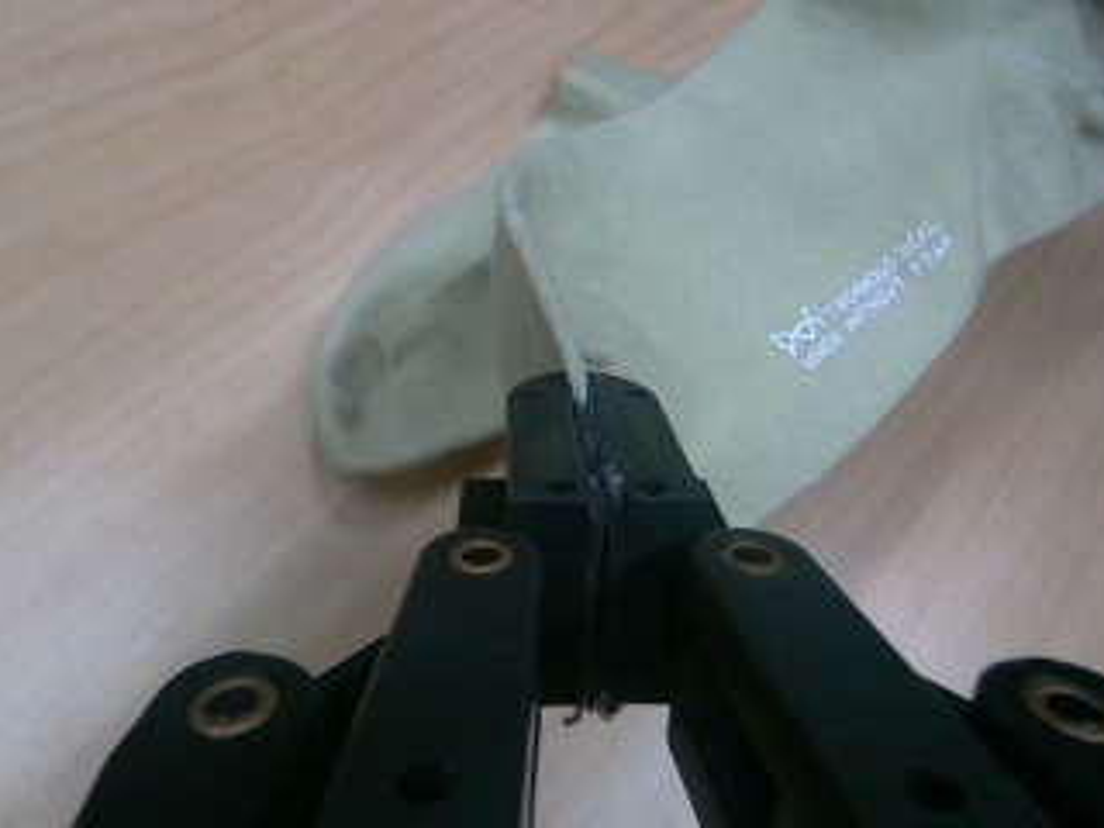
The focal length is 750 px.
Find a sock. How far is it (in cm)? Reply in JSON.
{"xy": [753, 232], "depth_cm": 13.6}
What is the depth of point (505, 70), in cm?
26.4
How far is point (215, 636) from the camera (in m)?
0.164
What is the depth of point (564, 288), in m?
0.122
